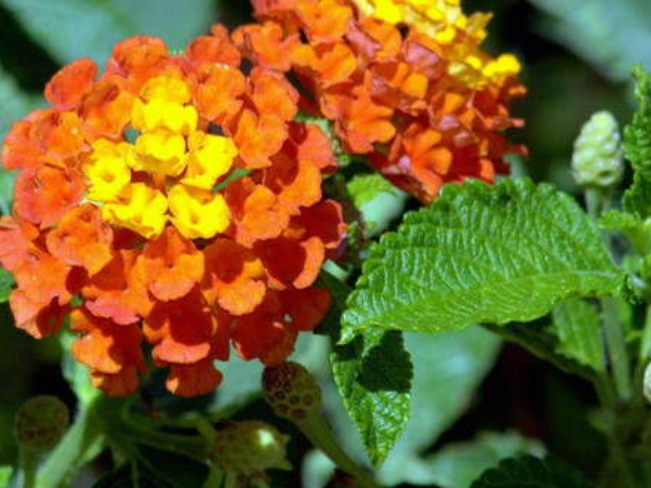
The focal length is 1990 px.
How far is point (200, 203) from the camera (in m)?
0.22
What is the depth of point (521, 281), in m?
0.23
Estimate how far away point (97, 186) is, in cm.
22.1
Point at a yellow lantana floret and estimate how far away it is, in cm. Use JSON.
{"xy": [107, 169], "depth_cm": 22.2}
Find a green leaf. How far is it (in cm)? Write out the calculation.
Pixel: (481, 260)
Endpoints: (353, 292), (599, 233)
Apparent size = sqrt((599 - 353)^2 + (292 - 233)^2) = 253 px
Real size ≈ 3.0 cm
Distance = focal length * real size / apparent size = 1990 * 3.0 / 253 = 23.6 cm
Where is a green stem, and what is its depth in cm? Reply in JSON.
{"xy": [367, 481], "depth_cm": 25.1}
